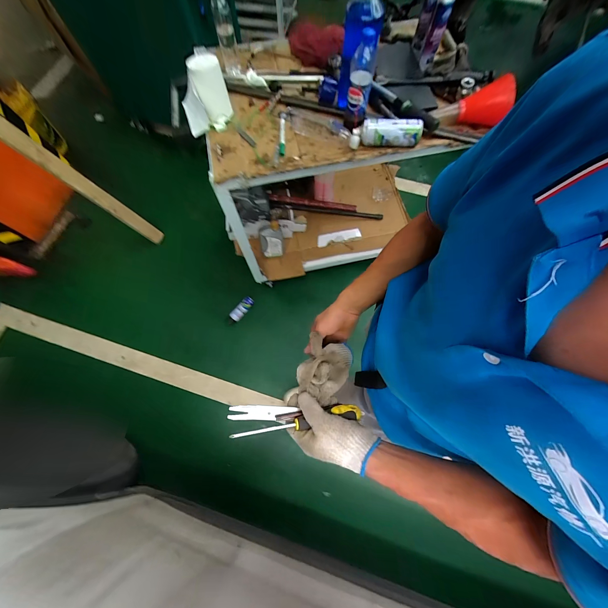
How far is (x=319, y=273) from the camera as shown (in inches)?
56.52

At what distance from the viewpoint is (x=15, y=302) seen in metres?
1.451

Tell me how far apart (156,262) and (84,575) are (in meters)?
1.657

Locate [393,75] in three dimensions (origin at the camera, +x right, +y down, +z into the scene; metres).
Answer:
(0.286, -0.732, 0.840)

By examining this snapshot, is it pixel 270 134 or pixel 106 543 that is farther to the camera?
pixel 270 134

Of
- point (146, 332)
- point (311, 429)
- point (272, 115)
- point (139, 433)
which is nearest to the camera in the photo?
point (311, 429)

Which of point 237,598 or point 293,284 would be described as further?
point 293,284

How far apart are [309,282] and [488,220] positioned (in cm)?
123.5

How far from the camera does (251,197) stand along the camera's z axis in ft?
3.857

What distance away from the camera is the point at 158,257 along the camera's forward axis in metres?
1.805

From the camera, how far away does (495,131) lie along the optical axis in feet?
0.797

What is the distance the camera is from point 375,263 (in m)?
0.479

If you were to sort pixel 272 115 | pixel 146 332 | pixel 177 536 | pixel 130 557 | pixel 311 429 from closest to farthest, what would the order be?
pixel 311 429, pixel 130 557, pixel 177 536, pixel 272 115, pixel 146 332

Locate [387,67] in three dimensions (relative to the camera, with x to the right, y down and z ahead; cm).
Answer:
(26.0, -73.9, 81.9)

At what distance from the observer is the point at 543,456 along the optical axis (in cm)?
18.2

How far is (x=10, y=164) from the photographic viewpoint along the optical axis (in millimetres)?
1240

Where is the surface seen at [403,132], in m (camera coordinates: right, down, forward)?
(0.280, -0.481, 0.736)

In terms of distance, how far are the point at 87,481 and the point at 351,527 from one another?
104.4cm

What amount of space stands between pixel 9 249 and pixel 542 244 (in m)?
2.096

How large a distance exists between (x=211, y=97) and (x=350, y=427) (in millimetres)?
899

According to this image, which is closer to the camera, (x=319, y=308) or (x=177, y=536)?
(x=177, y=536)

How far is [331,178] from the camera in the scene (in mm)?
1410

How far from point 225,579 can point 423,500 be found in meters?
0.584
